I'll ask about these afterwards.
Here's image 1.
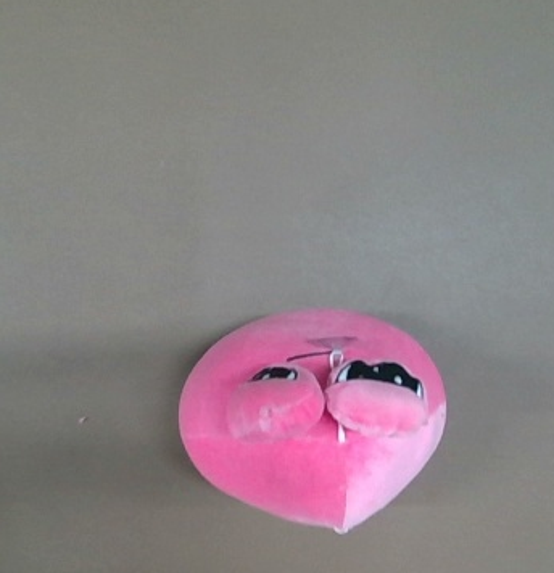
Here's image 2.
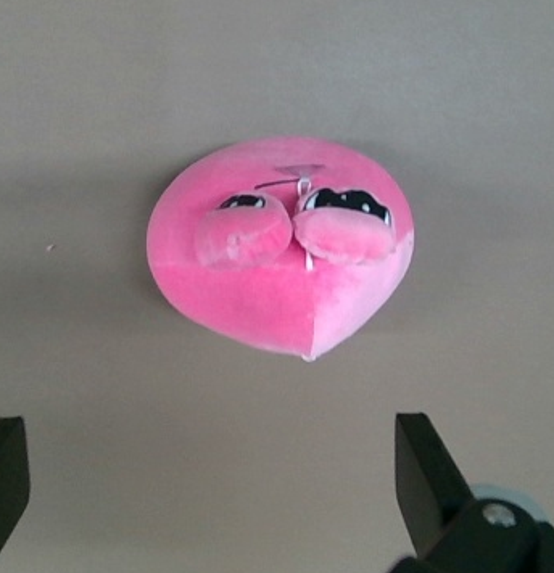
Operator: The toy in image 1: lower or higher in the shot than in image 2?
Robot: lower
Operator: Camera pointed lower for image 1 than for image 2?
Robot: no
